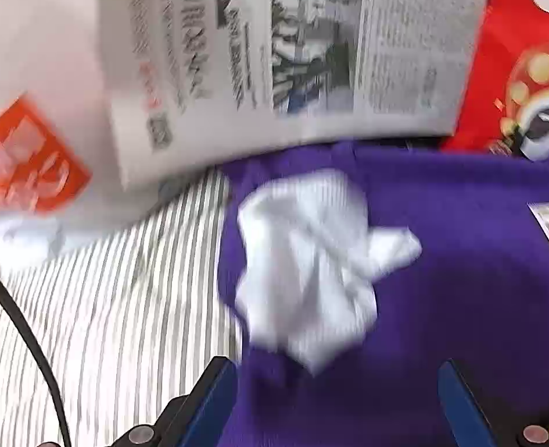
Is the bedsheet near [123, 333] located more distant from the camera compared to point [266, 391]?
yes
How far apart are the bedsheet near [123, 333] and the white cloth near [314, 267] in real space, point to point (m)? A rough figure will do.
0.15 m
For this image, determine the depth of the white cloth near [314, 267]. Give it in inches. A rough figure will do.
8 in
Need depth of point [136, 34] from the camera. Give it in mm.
195 mm
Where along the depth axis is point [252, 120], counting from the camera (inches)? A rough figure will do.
10 in
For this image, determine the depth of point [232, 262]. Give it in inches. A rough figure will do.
8 in
